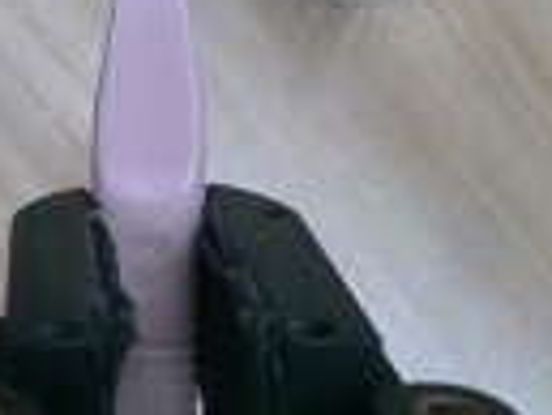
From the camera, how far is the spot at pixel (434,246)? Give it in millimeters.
222
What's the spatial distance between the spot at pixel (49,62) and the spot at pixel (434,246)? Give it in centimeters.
9.8
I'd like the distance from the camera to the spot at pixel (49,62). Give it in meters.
0.214
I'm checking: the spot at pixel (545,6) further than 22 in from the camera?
No.
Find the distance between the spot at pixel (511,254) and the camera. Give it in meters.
0.225
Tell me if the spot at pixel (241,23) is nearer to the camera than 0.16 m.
No.
